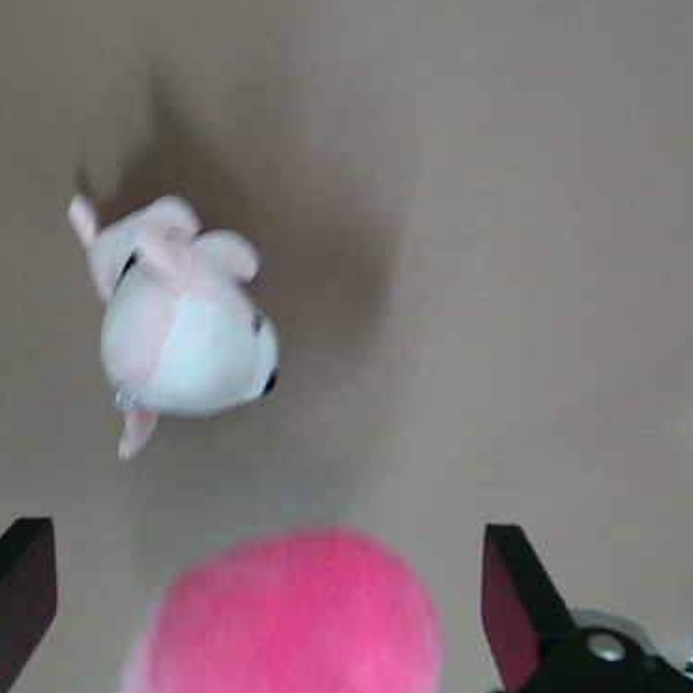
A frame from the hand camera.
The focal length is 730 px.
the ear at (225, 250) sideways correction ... Left by 2.2 in
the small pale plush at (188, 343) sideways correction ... Left by 2.7 in
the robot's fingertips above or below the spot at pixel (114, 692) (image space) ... Above
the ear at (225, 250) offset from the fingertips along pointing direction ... 14.7 in
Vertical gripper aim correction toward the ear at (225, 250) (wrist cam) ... Up
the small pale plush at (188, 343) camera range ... 17.5 in
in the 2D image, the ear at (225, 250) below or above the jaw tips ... Above
